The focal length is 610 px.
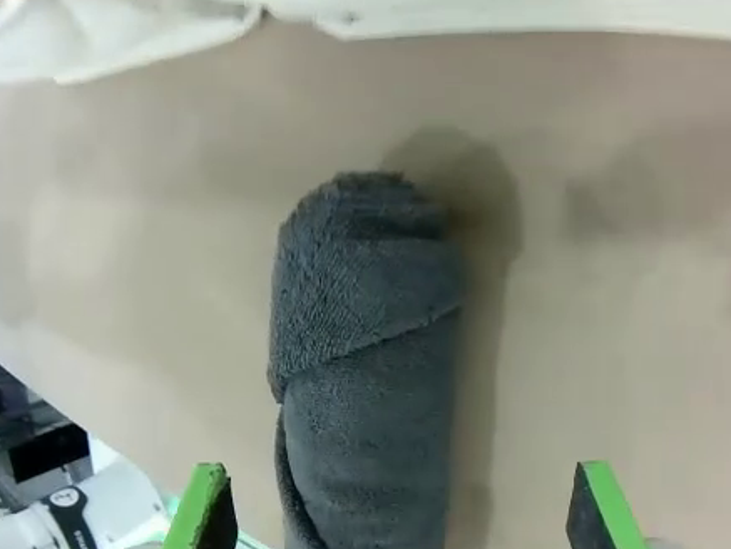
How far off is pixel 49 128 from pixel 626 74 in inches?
19.20

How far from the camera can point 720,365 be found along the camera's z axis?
0.643 feet

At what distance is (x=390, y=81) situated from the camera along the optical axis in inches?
10.53

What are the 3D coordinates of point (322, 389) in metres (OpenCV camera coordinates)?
(-0.016, 0.042, 0.221)

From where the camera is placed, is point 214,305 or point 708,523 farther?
point 214,305

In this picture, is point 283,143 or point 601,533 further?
point 283,143

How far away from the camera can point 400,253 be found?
21.1cm

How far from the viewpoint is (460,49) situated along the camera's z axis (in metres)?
0.24

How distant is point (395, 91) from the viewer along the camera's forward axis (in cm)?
26.7

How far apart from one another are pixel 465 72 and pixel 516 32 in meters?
0.03

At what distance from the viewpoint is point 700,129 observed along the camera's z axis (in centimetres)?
19.0

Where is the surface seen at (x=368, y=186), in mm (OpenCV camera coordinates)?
(1, -33, 223)

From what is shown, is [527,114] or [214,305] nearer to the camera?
[527,114]

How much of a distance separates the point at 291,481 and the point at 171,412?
206mm

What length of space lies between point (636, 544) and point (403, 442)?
0.445ft

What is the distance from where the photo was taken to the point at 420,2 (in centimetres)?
21.8

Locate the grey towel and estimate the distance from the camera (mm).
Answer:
(362,461), 227 mm

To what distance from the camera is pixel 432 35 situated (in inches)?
9.89
